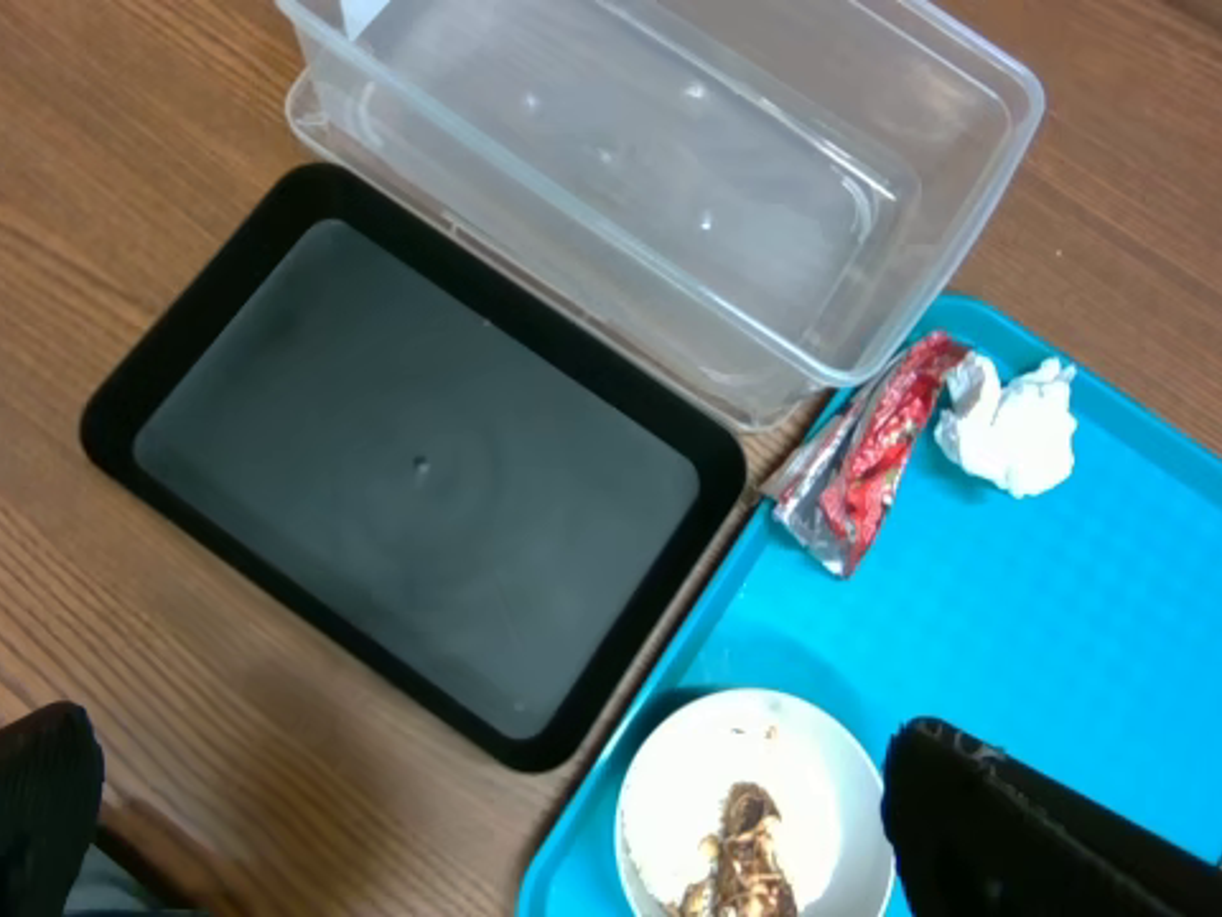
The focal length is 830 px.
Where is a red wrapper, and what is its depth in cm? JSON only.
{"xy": [831, 487], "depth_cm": 40.2}
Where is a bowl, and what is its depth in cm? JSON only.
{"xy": [744, 737], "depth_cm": 38.4}
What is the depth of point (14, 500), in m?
0.398
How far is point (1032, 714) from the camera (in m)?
0.408
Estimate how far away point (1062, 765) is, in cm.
40.4
